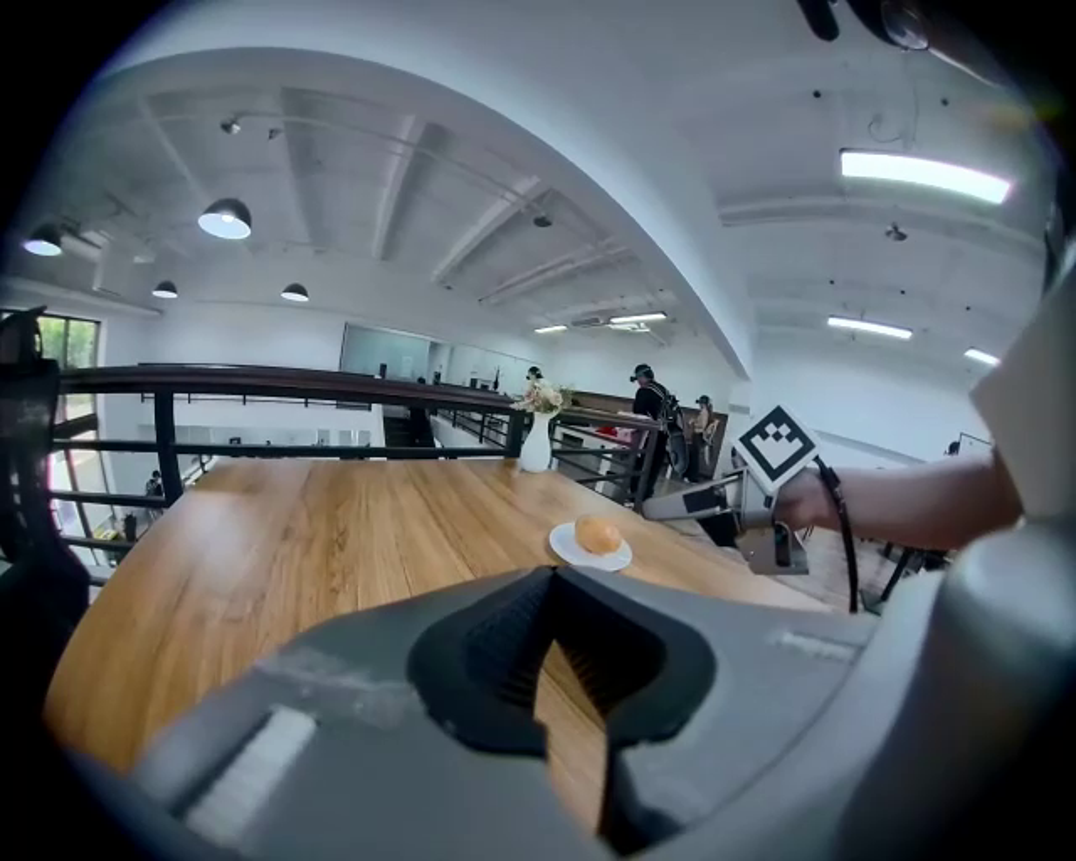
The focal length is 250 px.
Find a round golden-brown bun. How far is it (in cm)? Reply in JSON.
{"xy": [596, 533], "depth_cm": 40.3}
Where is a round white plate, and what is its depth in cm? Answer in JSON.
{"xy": [562, 538], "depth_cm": 42.5}
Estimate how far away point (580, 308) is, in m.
4.704
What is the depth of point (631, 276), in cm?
337.1
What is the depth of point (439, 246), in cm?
363.0
